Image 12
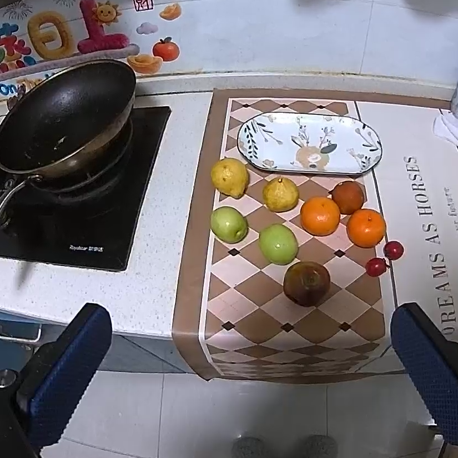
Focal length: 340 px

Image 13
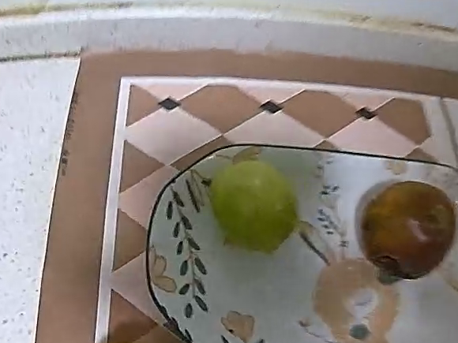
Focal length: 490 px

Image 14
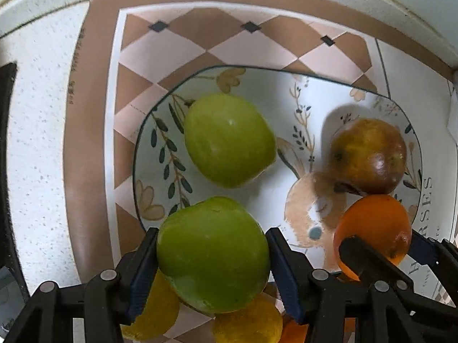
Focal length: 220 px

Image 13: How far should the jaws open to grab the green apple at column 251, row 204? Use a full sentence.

Side to side, the width of the green apple at column 251, row 204 is about 6.1 cm.

